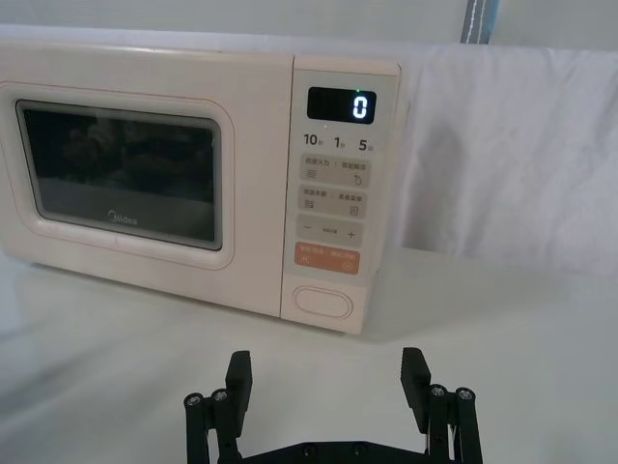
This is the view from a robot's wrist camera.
How far off is point <584, 283> from point <588, 239>? (in mm) Roughly is fine.
approximately 114 mm
If I drew a straight line from point <502, 432> to point <536, 63>, how long would it be? (in mm) Roughly is fine.
approximately 510 mm
Next: point <588, 239> or point <368, 202>, which is closer to the camera?
point <368, 202>
How far off is point <118, 444> from whoever took this picture? (in mm) Roughly is fine.
approximately 256 mm
Please verify whether the lens is less than 1000 mm from point <584, 283>.
yep
